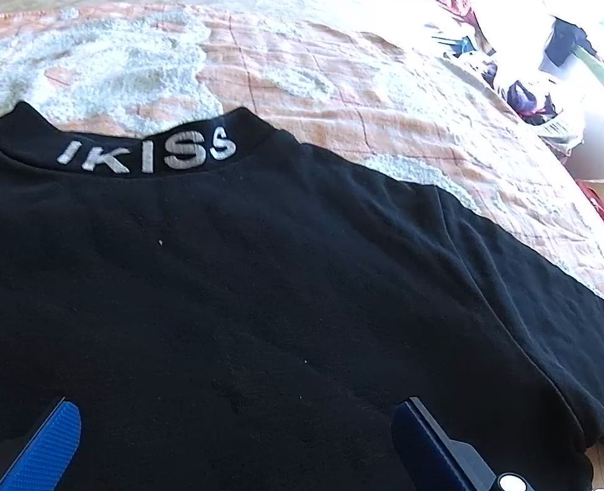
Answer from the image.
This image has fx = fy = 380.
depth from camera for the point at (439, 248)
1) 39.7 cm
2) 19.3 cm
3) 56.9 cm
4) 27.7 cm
2)
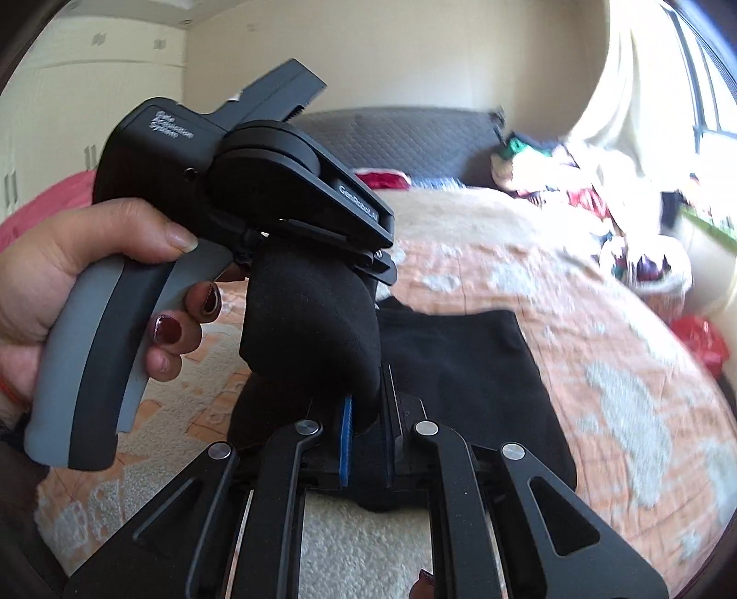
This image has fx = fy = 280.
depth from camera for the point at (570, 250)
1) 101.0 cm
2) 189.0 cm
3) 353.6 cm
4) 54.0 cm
4)
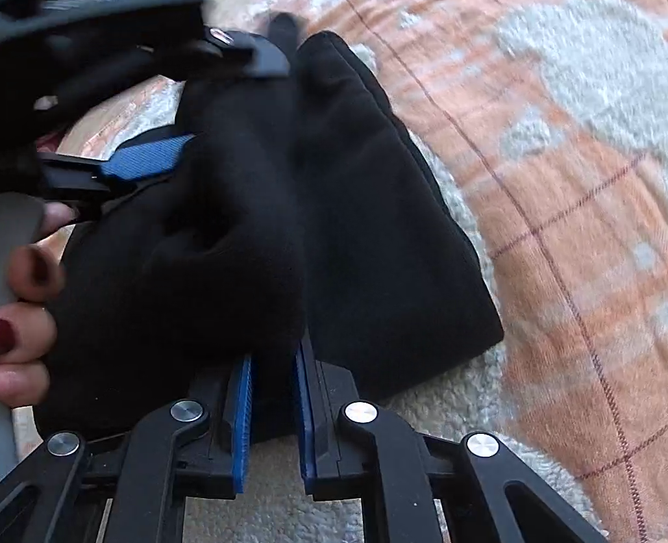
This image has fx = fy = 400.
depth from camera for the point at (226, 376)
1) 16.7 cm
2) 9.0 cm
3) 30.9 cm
2)
